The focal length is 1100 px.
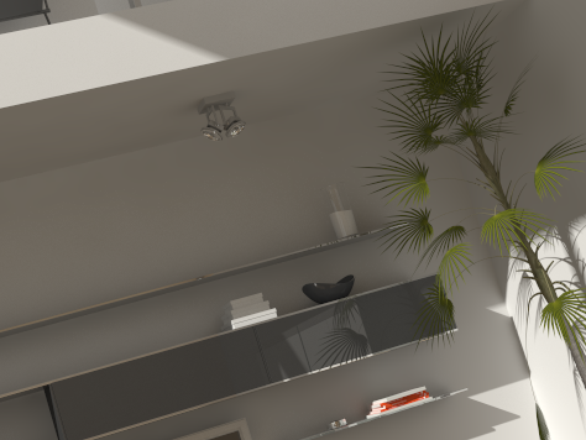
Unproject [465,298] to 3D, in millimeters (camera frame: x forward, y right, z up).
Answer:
(5950, 919, -424)

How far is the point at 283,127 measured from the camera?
5.88 m

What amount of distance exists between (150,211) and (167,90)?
3.01 ft

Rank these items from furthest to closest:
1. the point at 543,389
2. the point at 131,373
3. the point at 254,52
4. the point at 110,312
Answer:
the point at 543,389 → the point at 110,312 → the point at 131,373 → the point at 254,52

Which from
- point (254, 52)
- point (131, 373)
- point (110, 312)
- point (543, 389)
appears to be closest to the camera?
point (254, 52)

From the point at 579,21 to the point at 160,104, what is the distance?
6.09ft

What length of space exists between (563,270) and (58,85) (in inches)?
102

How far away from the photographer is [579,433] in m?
5.63

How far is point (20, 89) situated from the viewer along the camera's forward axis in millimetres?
4371

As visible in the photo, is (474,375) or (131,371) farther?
(474,375)

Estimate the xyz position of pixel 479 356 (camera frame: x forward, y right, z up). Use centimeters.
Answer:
(589, 99, -73)

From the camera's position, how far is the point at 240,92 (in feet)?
17.0

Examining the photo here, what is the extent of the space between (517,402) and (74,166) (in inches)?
104

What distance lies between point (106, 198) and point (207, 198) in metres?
0.52

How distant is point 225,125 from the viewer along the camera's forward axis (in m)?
5.15

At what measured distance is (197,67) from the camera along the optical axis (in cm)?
464

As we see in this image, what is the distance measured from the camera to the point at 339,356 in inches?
210

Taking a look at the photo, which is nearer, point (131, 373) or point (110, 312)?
point (131, 373)

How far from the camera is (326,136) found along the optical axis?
19.5ft

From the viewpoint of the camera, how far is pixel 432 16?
5.02 metres

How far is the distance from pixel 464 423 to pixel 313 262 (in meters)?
1.16

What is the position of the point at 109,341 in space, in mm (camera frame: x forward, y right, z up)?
(5329, -904, -598)

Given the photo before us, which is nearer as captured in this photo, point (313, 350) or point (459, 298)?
point (313, 350)
